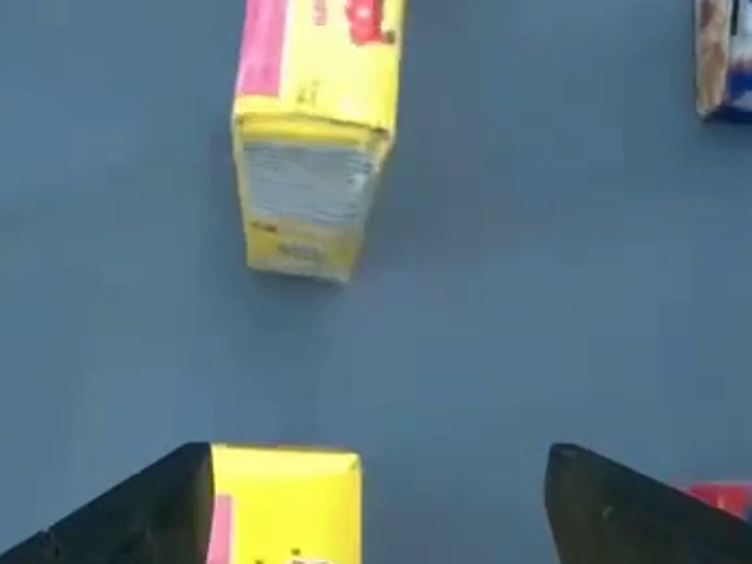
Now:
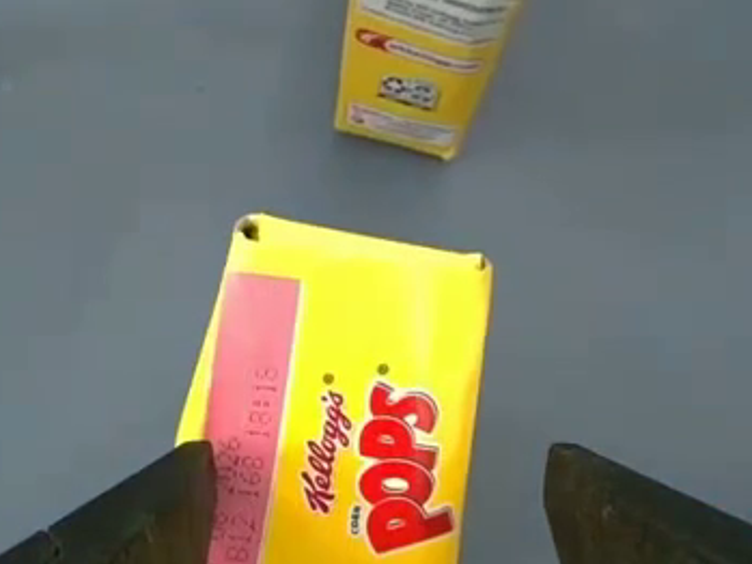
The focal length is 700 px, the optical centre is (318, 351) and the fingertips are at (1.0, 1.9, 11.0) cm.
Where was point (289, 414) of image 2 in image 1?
out of view
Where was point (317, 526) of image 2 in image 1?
out of view
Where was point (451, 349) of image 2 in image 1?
[340, 528]
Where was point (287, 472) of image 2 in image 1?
out of view
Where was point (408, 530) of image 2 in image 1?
out of view
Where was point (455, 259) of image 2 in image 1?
[337, 461]
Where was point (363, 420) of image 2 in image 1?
out of view
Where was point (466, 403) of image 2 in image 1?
[354, 560]
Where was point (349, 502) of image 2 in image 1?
out of view
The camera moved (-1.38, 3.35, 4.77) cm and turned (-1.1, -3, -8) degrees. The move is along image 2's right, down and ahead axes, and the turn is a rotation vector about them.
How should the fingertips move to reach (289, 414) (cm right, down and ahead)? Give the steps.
Same point in image 1: out of view, so can't triangulate
Estimated depth ≈ 10.4 cm
Right of the camera = (x − centre x) × depth ÷ focal length = (289 − 318) × 10.4 ÷ 700 = -0.4 cm
Down from the camera = (y − centre y) × depth ÷ focal length = (414 − 351) × 10.4 ÷ 700 = 0.9 cm
Offset = (right, down, depth) − fingertips = (-0.4, 0.9, 10.4) − (1.0, 1.9, 11.0) = (-1.4, -1.0, -0.6) cm
Would closing now pinch that exact spot? maybe
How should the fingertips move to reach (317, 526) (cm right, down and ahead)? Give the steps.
Same point in image 1: out of view, so can't triangulate
Estimated depth ≈ 10.1 cm
Right of the camera = (x − centre x) × depth ÷ focal length = (317 − 318) × 10.1 ÷ 700 = 0.0 cm
Down from the camera = (y − centre y) × depth ÷ focal length = (526 − 351) × 10.1 ÷ 700 = 2.5 cm
Offset = (right, down, depth) − fingertips = (0.0, 2.5, 10.1) − (1.0, 1.9, 11.0) = (-1.0, 0.6, -0.9) cm
Would closing now pinch that exact spot? yes
